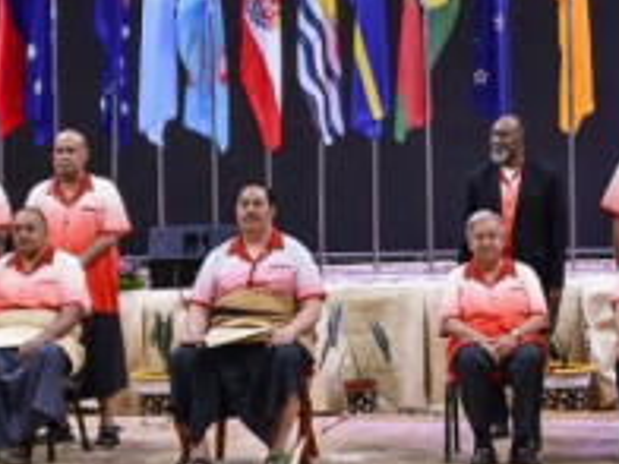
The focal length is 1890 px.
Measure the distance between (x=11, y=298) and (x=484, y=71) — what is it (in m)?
3.58

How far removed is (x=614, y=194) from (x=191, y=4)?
326 centimetres

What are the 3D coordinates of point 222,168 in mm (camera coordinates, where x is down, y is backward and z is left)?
(-458, -13759, 630)

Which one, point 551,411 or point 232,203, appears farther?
point 232,203

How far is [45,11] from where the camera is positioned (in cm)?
1123

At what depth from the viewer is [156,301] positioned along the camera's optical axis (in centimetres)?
1041

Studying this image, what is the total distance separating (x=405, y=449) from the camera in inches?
355

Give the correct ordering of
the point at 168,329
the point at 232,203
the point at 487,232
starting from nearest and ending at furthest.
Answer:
the point at 487,232 < the point at 168,329 < the point at 232,203

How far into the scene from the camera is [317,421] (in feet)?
34.1

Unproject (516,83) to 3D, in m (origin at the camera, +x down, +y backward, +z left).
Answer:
(-1.04, -13.26, -1.45)

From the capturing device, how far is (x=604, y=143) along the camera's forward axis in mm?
13100

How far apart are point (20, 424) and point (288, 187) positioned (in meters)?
5.33

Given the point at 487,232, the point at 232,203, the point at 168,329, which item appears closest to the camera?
the point at 487,232

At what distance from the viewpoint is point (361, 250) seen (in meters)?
13.4

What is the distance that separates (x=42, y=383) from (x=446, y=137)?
216 inches

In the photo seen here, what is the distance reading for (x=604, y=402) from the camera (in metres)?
10.5

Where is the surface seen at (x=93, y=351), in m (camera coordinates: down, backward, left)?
(0.57, -9.00, 1.03)

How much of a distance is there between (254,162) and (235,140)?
0.23 meters

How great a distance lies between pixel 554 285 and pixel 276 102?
277 cm

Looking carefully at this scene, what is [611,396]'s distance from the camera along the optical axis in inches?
412

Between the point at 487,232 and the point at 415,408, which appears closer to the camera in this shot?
the point at 487,232

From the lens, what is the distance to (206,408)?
26.6 feet
